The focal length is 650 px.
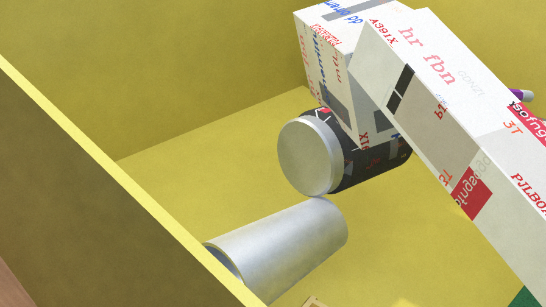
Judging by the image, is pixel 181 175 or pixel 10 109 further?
pixel 181 175

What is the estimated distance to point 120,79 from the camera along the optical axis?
23.46 inches

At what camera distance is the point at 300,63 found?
29.97 inches

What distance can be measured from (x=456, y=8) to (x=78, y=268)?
1.308 feet

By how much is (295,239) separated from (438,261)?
14.8cm

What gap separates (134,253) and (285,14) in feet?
1.50

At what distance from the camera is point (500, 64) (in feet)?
1.87

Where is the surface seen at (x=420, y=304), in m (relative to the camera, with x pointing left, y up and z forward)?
(-0.118, -0.121, 0.521)

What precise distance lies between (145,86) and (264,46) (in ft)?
0.49

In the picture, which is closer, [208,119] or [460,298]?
[460,298]

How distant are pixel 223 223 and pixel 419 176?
21.0 cm

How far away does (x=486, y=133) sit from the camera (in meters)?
0.34

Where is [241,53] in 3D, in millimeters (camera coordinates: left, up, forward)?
(33, 106, 686)

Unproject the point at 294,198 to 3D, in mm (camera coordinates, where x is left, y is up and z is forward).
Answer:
(-20, -43, 615)

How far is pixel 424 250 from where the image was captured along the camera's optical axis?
0.57 meters

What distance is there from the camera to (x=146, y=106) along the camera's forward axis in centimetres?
63.3

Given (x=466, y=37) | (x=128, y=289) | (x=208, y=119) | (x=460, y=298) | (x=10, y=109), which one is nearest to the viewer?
(x=128, y=289)

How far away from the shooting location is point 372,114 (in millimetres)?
471

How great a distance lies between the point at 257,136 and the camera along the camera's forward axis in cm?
69.3

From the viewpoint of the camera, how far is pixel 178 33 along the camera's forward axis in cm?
61.5

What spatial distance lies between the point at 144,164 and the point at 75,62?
0.428 ft

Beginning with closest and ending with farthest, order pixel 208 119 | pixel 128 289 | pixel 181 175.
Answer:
pixel 128 289, pixel 181 175, pixel 208 119
